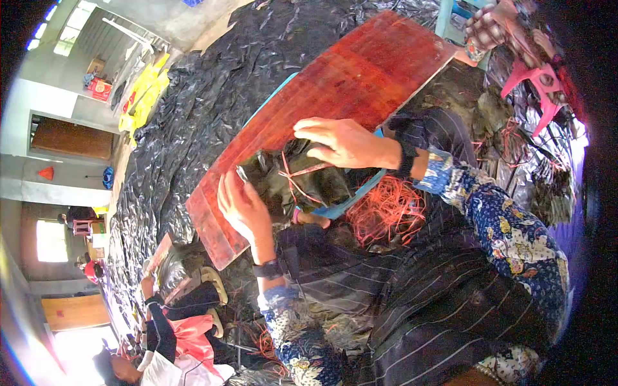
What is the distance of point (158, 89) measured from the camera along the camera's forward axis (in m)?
1.43

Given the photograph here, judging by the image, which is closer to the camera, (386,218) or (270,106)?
(270,106)

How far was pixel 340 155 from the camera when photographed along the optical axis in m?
0.30

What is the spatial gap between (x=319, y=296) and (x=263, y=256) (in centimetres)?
17.8

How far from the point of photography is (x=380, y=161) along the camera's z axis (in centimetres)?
27.7

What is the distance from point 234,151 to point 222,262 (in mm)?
306

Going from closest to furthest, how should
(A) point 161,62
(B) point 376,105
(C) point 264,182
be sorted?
1. (B) point 376,105
2. (C) point 264,182
3. (A) point 161,62

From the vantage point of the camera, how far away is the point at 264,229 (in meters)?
0.36

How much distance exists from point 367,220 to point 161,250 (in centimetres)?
95.6

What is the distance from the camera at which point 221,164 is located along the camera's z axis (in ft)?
1.69

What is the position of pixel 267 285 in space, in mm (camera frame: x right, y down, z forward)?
(-52, 173, 332)

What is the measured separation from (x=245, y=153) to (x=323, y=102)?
0.749ft

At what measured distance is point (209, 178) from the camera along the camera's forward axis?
532mm

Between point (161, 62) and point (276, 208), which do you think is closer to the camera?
point (276, 208)

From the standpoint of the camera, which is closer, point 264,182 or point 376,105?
point 376,105

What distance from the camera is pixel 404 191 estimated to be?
716mm

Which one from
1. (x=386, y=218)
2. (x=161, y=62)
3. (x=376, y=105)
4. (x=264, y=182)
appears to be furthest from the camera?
(x=161, y=62)

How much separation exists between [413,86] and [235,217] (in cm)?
47.8

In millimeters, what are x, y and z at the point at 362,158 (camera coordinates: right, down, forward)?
(99, -49, 279)

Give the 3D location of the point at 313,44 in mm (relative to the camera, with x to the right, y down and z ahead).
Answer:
(104, -864, 933)

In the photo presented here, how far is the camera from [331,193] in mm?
411

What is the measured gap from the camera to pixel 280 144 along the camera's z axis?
447 millimetres

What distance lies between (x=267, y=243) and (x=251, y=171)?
17.7 cm
